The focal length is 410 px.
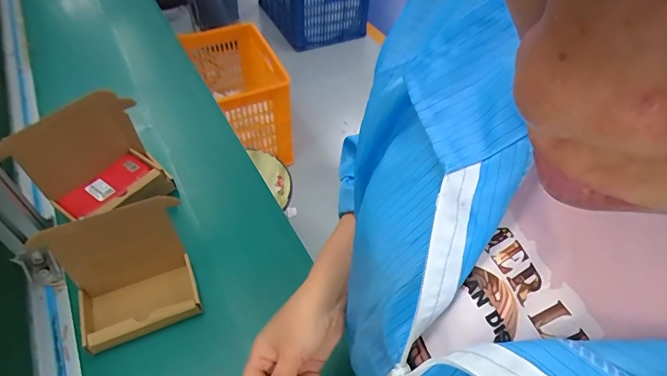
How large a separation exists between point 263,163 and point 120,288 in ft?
2.191

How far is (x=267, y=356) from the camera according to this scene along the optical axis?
0.360 meters

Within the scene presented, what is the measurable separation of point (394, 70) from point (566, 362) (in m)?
0.180

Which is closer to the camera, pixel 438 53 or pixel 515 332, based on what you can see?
pixel 515 332

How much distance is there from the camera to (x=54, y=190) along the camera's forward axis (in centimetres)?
68.0

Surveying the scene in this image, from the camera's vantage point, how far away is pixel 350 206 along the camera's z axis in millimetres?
407

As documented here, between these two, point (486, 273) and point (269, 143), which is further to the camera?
point (269, 143)

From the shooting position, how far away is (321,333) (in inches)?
14.08

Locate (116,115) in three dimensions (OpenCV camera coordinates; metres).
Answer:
(-0.335, -0.112, 0.636)

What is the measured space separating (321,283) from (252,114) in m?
1.404

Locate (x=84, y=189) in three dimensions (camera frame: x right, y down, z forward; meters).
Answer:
(-0.366, 0.003, 0.606)

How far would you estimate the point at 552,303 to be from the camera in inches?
6.90

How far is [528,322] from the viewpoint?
0.180 meters

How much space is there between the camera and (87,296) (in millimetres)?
521

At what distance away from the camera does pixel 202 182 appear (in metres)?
0.699

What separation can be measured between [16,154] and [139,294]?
28.3 cm

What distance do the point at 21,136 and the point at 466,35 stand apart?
0.624 metres

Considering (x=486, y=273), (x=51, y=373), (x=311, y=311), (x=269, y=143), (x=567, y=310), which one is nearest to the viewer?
(x=567, y=310)

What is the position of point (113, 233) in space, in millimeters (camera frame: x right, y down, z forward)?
(-264, 54, 495)

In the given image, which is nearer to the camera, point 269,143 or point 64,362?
point 64,362

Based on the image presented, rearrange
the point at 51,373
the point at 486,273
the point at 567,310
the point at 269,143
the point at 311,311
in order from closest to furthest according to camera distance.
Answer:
the point at 567,310
the point at 486,273
the point at 311,311
the point at 51,373
the point at 269,143

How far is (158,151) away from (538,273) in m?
0.699

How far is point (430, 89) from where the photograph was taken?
0.725 feet
